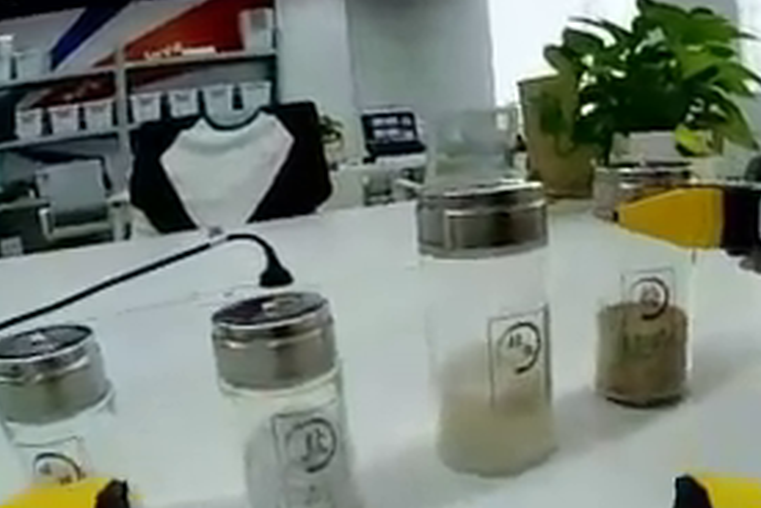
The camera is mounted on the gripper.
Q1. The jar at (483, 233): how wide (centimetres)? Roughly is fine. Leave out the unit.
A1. 5

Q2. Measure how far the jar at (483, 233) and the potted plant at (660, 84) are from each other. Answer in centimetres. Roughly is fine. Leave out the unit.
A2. 76

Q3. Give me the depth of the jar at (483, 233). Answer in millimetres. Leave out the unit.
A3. 222

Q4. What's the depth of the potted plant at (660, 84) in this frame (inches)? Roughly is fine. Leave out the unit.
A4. 33

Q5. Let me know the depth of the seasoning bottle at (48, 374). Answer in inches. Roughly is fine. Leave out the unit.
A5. 6

